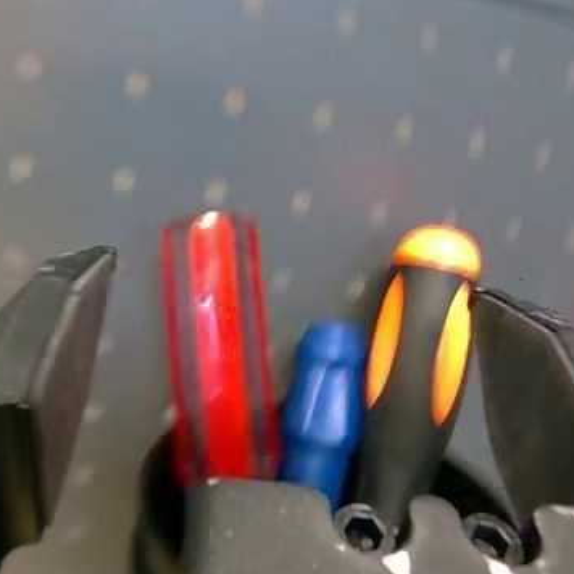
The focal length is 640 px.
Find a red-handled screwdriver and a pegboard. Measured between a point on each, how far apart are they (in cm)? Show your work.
Red-handled screwdriver: at (424, 326), depth ~ 15.6 cm
Pegboard: at (8, 70), depth ~ 14.7 cm
Difference in the image plane ~ 11.5 cm
Depth difference = 15.6 - 14.7 = 0.9 cm
Distance = sqrt(difference in the image plane**2 + depth difference**2) = sqrt(11.5**2 + 0.9**2) = 11.5 cm
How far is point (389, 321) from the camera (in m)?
0.161
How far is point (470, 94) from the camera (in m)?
0.173
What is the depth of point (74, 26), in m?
0.146
